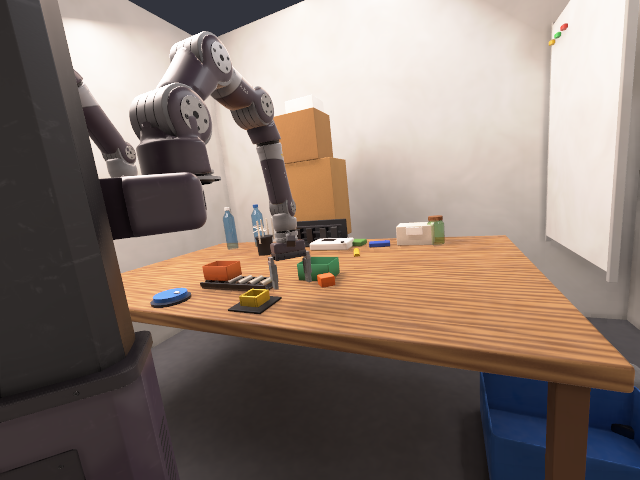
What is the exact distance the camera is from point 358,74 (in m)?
2.292

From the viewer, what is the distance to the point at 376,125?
2315 millimetres

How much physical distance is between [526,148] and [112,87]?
290.3 centimetres

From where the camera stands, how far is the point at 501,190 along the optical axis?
6.763 ft

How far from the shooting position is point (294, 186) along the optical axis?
1.883 m

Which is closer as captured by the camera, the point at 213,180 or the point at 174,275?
the point at 213,180

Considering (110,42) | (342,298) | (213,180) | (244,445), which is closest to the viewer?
(213,180)

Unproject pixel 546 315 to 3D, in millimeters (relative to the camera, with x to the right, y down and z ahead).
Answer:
(508, 169, 643)

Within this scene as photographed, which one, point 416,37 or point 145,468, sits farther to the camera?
point 416,37

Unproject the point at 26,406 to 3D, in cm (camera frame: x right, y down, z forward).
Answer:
(-27.5, 15.6, 26.9)

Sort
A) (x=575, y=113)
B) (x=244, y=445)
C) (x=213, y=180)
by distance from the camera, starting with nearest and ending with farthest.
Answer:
(x=213, y=180)
(x=244, y=445)
(x=575, y=113)

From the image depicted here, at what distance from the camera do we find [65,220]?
0.912 feet

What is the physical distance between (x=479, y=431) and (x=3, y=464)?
147.8cm

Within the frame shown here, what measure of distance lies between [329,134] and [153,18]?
5.942 ft

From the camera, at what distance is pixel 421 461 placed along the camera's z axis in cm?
110.8

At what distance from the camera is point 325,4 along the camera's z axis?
7.503 ft

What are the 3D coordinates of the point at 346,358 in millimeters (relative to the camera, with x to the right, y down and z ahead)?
(169, 755, 1826)

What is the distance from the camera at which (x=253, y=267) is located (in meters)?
1.368

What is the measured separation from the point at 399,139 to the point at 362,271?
5.052 feet

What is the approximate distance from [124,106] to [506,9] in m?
2.690

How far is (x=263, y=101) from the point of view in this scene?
0.691 m

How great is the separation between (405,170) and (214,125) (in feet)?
6.373
